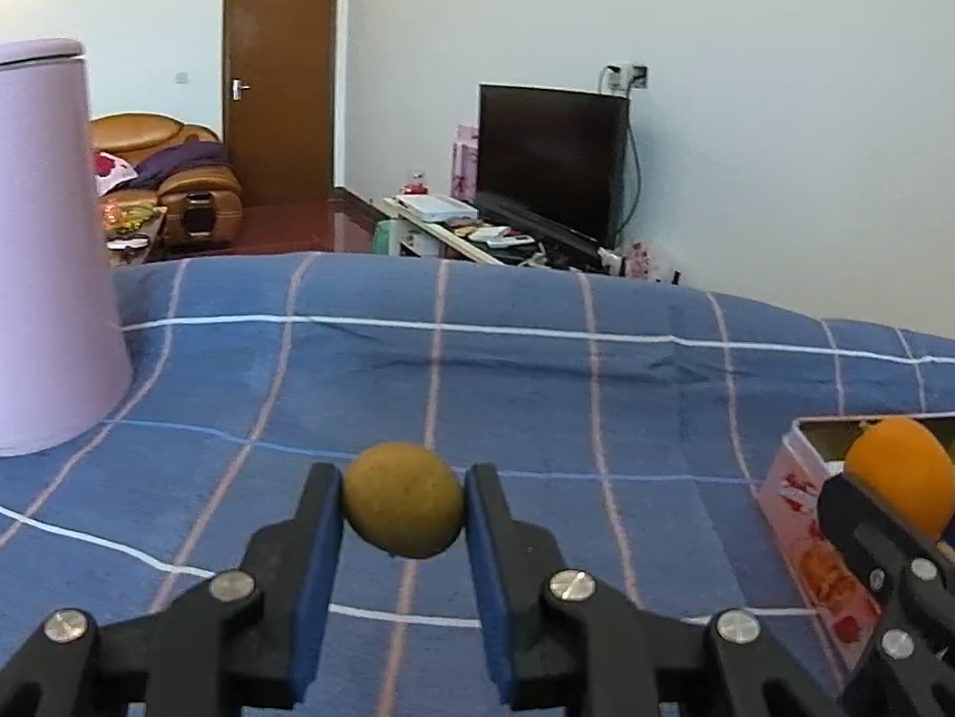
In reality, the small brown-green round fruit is 2.5 cm wide.
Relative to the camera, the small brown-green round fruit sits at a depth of 10.7 cm.
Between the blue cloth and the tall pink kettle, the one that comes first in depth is the tall pink kettle.
